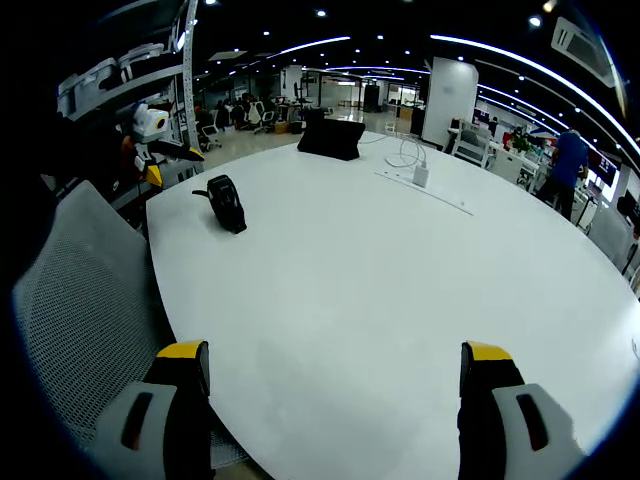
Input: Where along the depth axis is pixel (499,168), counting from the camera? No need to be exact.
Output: ~213 centimeters.
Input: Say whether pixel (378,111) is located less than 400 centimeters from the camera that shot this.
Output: Nope.
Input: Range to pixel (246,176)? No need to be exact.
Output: ~55 centimeters.
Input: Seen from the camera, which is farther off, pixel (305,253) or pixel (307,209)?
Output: Pixel (307,209).
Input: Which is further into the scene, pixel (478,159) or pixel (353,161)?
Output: Pixel (478,159).
